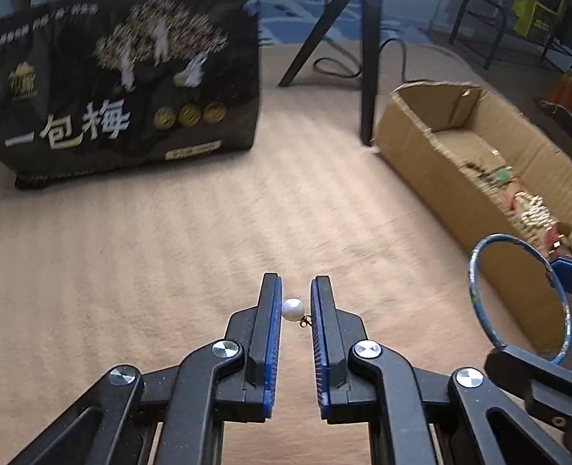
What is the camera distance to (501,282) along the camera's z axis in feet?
0.696

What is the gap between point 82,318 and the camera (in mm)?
177

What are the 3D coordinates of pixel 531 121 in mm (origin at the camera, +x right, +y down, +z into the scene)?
(1127, -480, 1155)

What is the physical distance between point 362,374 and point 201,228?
17.8cm

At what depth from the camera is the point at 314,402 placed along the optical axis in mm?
170

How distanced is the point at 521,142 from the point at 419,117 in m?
0.130

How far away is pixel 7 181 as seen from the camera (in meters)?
0.226

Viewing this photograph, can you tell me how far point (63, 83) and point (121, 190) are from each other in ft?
0.321

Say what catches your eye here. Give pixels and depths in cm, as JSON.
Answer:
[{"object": "tripod", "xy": [365, 22], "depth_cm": 25.8}, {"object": "black printed bag", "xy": [120, 92], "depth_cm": 20.9}, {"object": "beige blanket", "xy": [76, 265], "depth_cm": 19.7}, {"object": "small white pearl earring", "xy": [293, 309], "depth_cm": 11.9}, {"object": "cardboard box", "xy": [433, 119], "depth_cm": 32.4}]

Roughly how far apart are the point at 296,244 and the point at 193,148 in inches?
4.53

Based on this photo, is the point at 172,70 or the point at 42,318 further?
the point at 172,70

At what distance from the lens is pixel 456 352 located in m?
0.192

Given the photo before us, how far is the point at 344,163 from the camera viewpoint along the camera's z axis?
291 mm

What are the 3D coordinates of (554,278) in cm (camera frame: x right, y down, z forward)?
(13.6, 2.8, 12.8)

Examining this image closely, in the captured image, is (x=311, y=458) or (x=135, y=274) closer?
(x=311, y=458)

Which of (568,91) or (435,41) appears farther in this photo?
(435,41)

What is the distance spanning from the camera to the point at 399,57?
1.565ft

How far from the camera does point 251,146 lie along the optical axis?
0.286 m
